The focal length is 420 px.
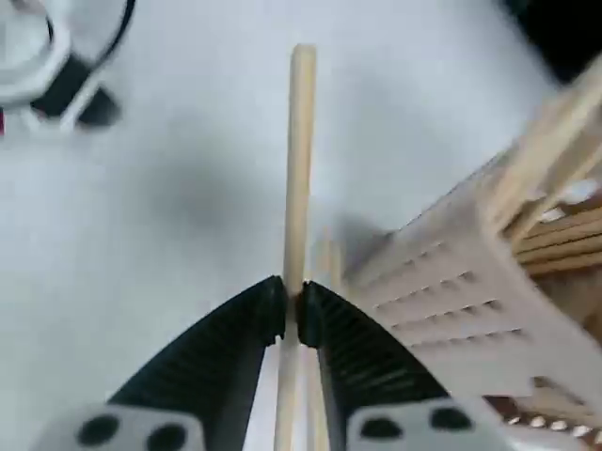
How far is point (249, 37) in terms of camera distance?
0.30 metres

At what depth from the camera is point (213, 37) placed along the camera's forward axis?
289 mm

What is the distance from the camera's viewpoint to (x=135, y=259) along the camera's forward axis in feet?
0.82

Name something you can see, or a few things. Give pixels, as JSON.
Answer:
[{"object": "light-wood chopstick", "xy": [300, 160]}]

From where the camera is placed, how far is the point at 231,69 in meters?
0.29

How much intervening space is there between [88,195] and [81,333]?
7.9 centimetres

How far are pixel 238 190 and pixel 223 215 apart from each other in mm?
19

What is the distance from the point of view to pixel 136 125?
265mm

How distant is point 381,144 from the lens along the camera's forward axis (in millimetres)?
298

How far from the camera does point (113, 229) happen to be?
9.83 inches

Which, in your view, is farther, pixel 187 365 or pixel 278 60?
pixel 278 60

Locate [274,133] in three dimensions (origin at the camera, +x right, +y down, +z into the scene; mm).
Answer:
(-24, -62, 283)

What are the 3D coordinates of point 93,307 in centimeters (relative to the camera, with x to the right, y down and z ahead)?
(-12.2, 4.6, 23.9)

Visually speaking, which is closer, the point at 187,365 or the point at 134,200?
the point at 187,365

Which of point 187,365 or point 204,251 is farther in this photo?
point 204,251

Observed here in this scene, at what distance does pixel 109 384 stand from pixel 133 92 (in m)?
0.18

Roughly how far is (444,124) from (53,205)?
26.3cm

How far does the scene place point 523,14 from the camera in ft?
1.20
